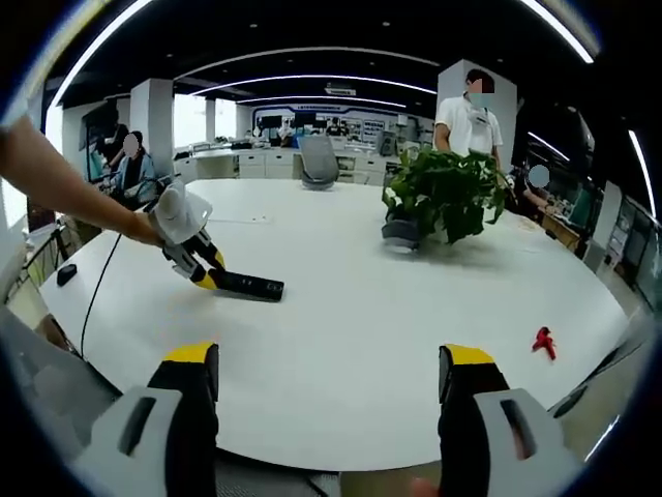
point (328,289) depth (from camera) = 0.402 m
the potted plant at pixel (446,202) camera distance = 0.488 m
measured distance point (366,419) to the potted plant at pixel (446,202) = 0.500 m
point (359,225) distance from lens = 0.669 m
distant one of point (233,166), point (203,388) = Point (233,166)
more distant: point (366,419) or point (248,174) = Point (248,174)
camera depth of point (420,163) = 0.507 m
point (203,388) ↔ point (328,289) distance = 0.340 m
